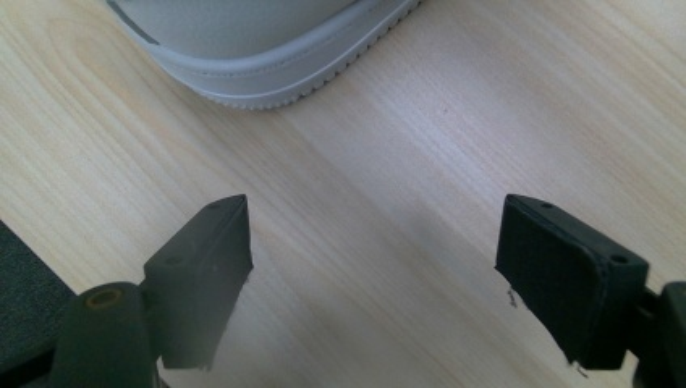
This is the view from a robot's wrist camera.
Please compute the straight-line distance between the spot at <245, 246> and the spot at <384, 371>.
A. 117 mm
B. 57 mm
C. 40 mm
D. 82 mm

D. 82 mm

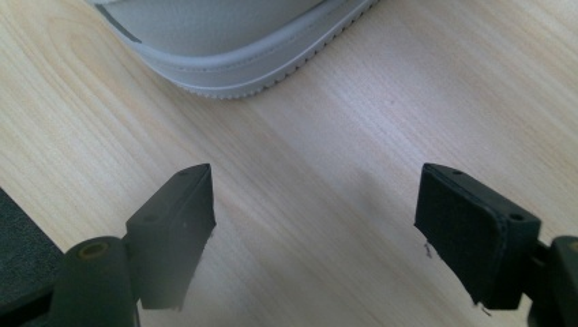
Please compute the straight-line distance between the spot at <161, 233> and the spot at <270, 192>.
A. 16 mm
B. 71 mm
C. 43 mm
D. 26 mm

B. 71 mm

